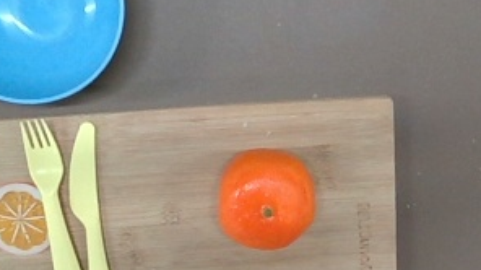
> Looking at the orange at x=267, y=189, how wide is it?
~68 millimetres
